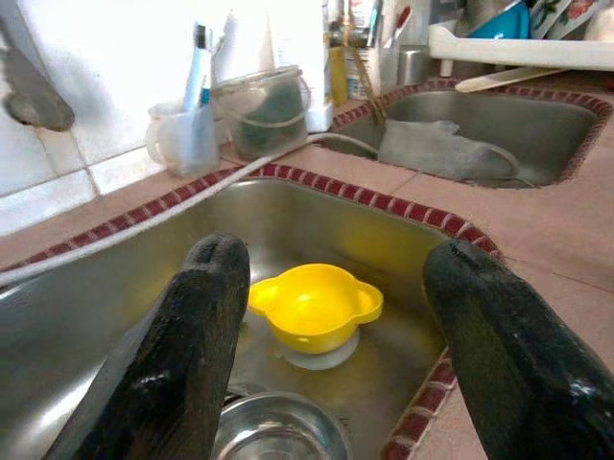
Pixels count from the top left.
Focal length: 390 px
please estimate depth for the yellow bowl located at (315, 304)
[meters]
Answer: 0.425 meters
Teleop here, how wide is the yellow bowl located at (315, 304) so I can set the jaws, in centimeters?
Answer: 10.5 centimeters
